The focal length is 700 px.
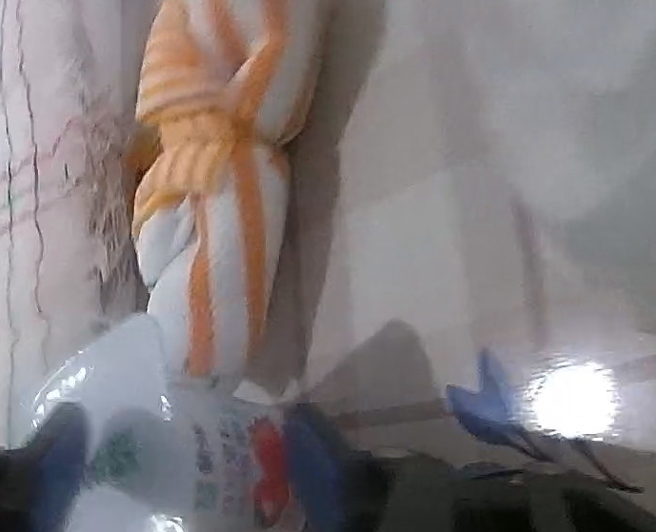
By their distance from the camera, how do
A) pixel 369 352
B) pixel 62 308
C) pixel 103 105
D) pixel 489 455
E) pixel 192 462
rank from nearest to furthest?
pixel 192 462 < pixel 489 455 < pixel 369 352 < pixel 62 308 < pixel 103 105

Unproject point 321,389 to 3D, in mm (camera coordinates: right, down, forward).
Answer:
(-1, 34, 196)

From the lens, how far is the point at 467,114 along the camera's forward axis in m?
0.171

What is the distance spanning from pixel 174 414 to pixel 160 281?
0.064m

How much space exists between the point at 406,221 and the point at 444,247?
1.5 centimetres

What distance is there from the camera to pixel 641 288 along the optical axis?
0.107m

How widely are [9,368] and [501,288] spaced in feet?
0.571

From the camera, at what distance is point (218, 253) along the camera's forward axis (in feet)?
0.624

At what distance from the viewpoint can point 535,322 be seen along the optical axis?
5.93 inches

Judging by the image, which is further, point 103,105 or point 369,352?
point 103,105

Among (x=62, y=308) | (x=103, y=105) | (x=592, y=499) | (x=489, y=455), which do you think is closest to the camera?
(x=592, y=499)

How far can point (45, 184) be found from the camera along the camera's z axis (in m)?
0.256

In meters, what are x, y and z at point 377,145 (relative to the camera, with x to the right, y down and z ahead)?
(0.014, -0.033, 0.193)

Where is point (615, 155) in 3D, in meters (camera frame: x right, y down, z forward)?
(0.037, -0.014, 0.086)

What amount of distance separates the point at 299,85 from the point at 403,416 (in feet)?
0.312

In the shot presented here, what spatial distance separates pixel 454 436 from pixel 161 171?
0.365 feet

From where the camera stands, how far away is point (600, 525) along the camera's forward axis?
0.267ft

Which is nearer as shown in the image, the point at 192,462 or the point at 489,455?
the point at 192,462

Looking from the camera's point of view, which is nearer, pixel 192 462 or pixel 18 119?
pixel 192 462

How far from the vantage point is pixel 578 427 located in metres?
0.139

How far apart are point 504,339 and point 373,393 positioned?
0.135ft

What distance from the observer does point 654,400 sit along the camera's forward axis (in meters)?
0.127

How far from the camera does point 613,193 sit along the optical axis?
0.091 m
